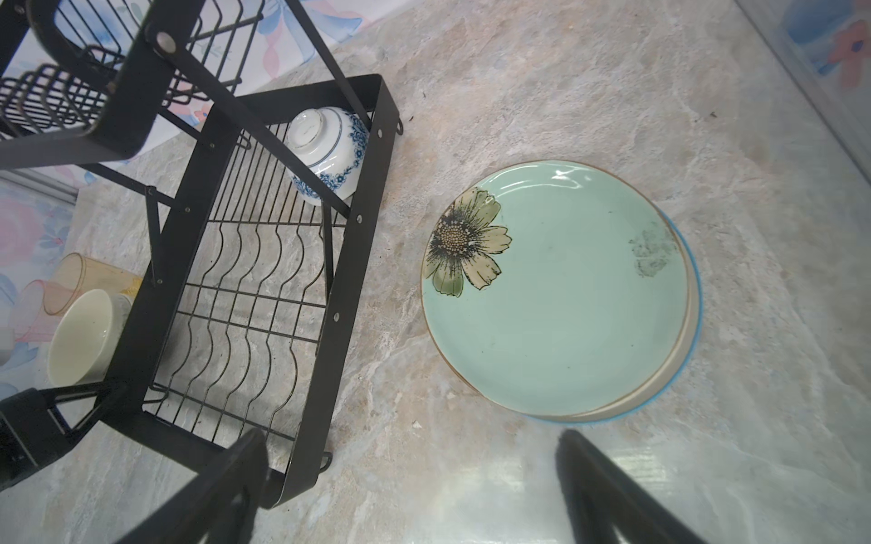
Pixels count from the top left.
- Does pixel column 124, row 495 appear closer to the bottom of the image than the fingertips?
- Yes
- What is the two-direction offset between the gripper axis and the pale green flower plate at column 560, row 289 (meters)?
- 0.131m to the right; 0.043m down
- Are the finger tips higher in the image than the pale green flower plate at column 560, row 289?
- No
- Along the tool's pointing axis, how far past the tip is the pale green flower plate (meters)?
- Approx. 0.165m
